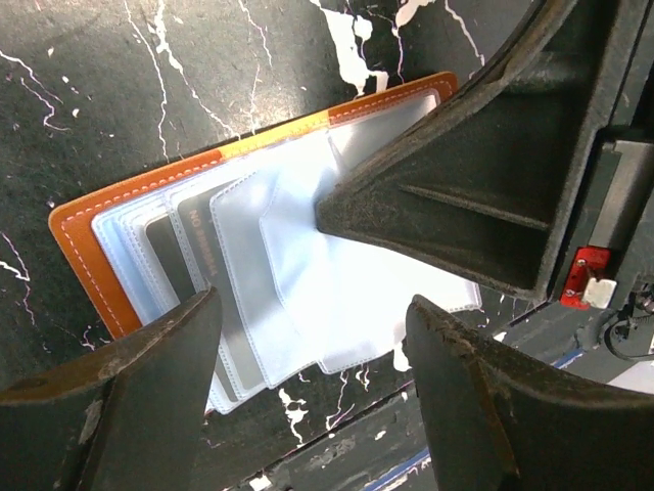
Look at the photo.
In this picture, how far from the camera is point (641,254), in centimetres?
11.2 centimetres
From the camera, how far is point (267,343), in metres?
0.191 metres
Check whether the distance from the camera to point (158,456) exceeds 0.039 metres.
yes
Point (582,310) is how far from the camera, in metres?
0.318 metres
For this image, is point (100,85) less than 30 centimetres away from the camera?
yes
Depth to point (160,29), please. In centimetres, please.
13.1 centimetres
